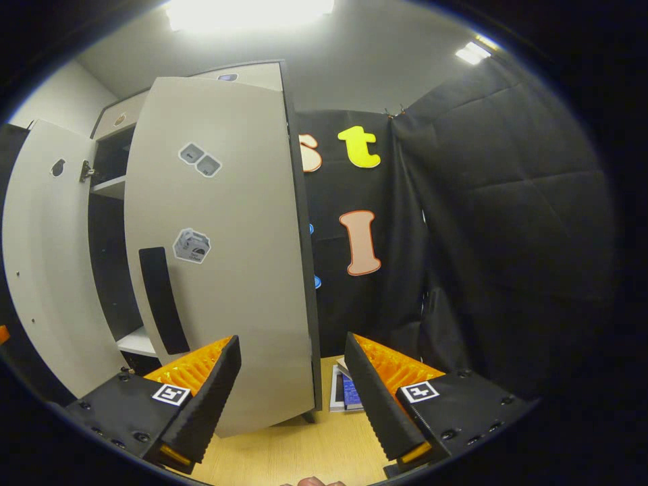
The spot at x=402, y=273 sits 95.9 cm from the camera.
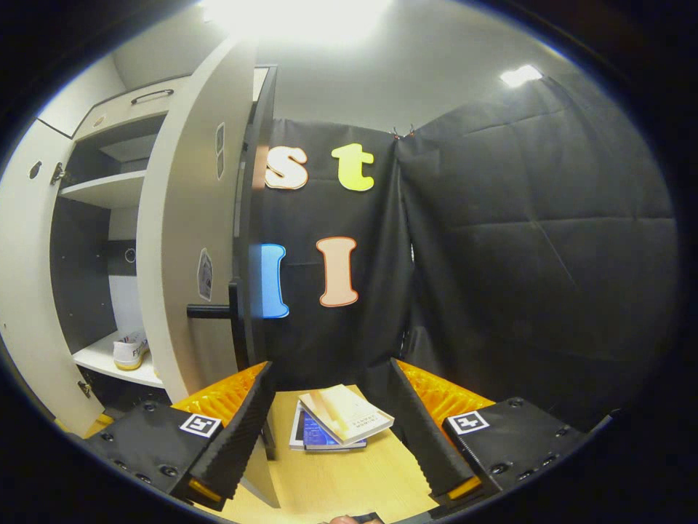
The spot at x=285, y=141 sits 92.0 cm from the camera.
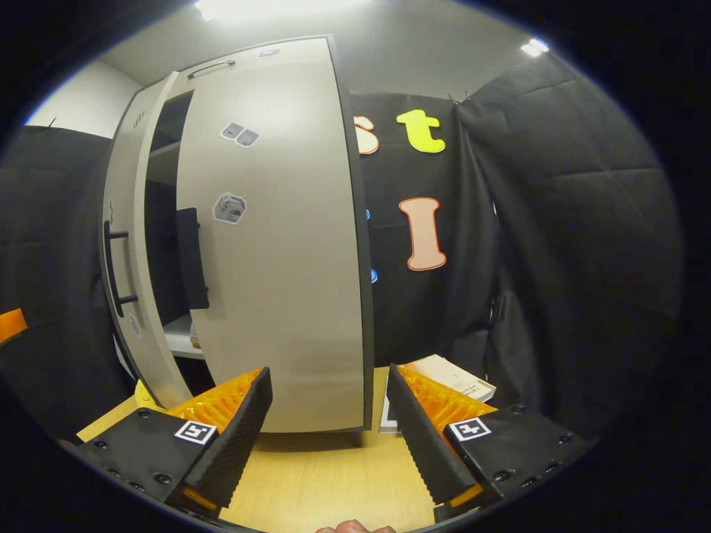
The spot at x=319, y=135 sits 27.5 cm from the camera.
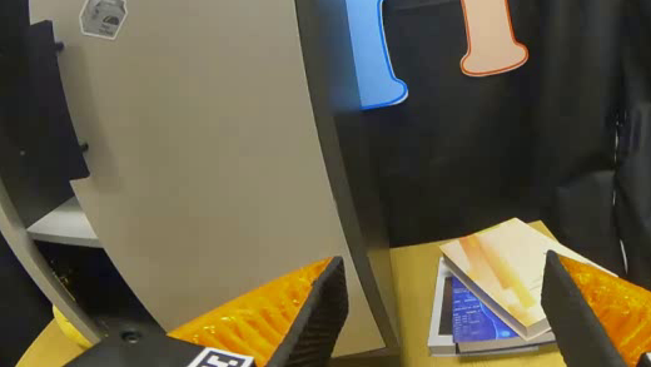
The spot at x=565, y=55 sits 74.8 cm from the camera.
